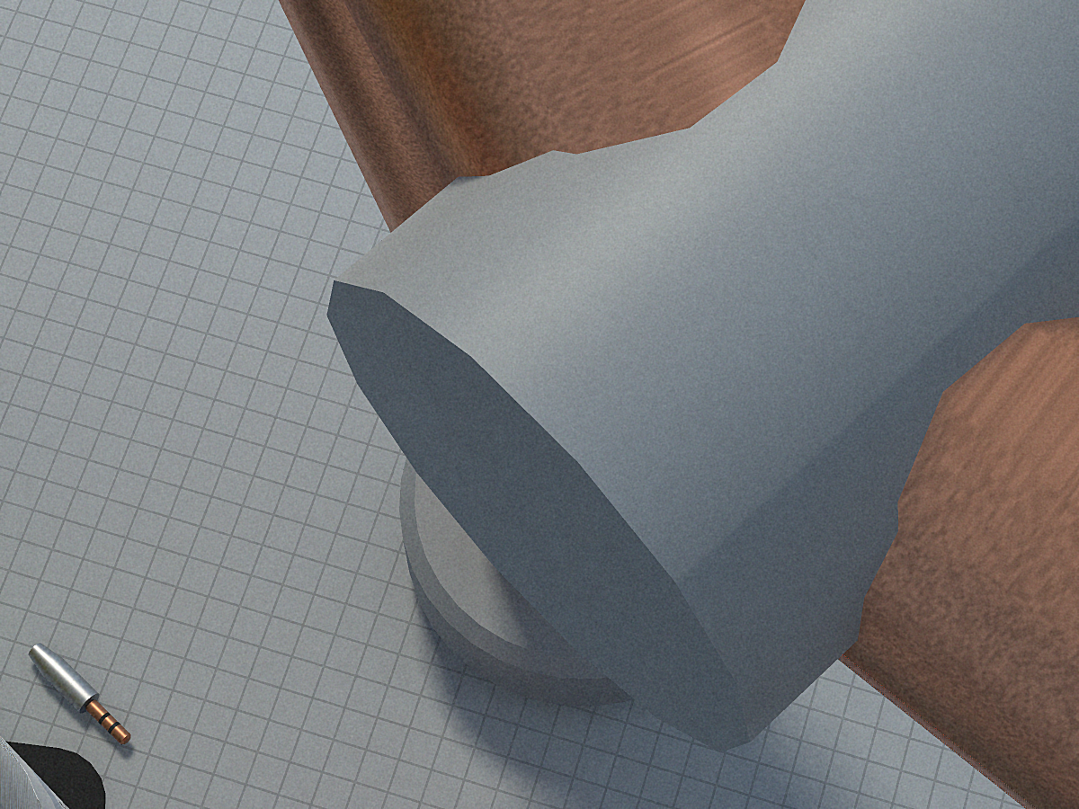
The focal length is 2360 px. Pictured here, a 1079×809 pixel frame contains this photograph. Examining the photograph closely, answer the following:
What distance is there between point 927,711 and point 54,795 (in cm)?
26.0

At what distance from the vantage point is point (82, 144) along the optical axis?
2.166ft

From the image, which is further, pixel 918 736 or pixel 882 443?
pixel 918 736

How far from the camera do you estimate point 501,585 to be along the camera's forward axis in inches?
22.67

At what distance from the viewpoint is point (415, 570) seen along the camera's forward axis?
581 millimetres

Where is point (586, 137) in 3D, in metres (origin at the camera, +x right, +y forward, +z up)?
(0.005, 0.251, 0.028)

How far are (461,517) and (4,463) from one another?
0.36 m

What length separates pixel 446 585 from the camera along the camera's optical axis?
0.58m

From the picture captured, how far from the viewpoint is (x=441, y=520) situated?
58.2cm

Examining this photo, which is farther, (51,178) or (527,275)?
(51,178)

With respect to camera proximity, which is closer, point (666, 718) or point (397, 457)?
point (666, 718)

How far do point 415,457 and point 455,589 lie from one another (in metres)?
0.29

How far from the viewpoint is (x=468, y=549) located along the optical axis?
0.58 m

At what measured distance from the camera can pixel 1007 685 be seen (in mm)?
251

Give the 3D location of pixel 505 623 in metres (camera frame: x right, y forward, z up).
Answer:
(-0.008, 0.572, -0.053)

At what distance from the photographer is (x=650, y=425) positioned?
23.5 centimetres

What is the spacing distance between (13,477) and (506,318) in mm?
409

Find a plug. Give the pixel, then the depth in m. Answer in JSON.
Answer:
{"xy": [75, 689], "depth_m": 0.596}
